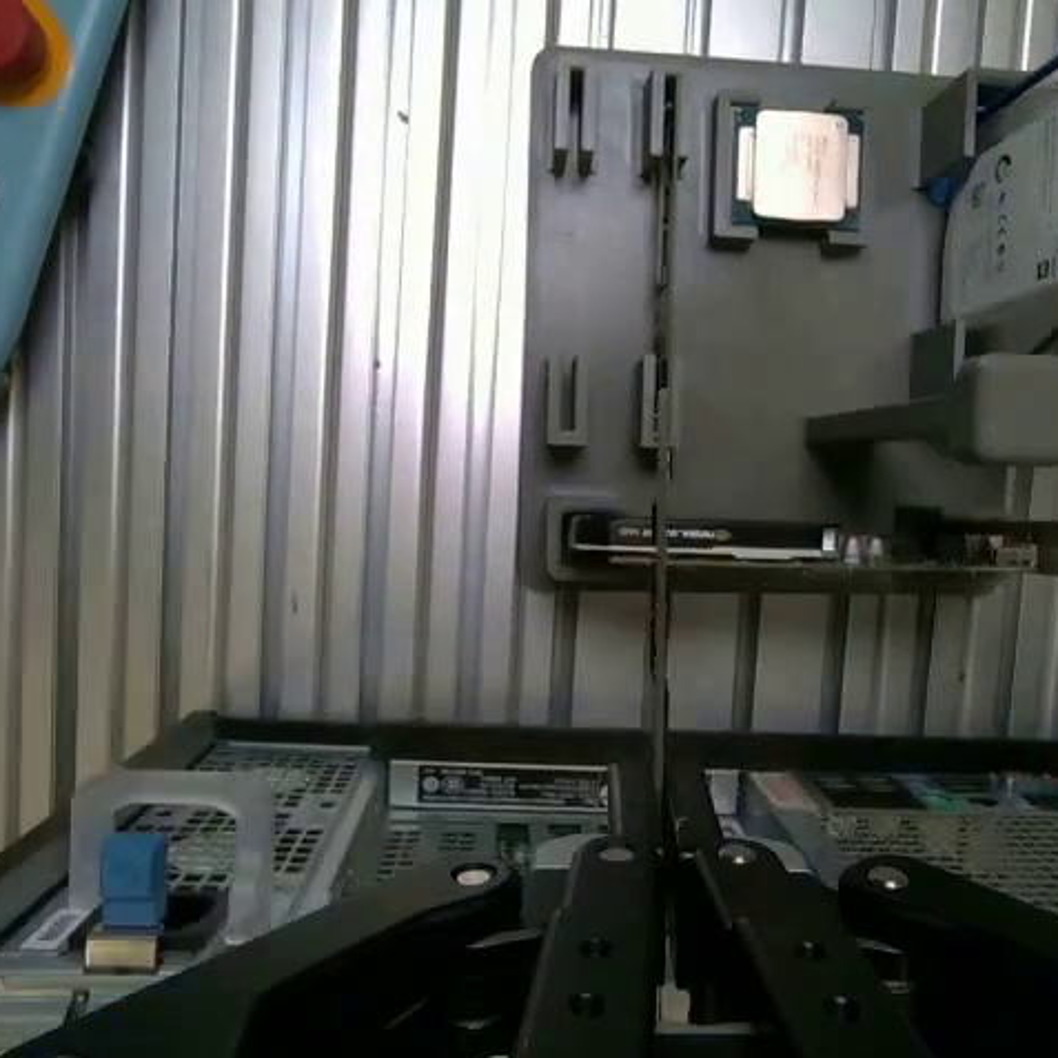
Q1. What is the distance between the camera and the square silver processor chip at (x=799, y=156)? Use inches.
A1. About 13.4 in.

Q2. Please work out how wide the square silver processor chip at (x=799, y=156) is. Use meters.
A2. About 0.049 m.

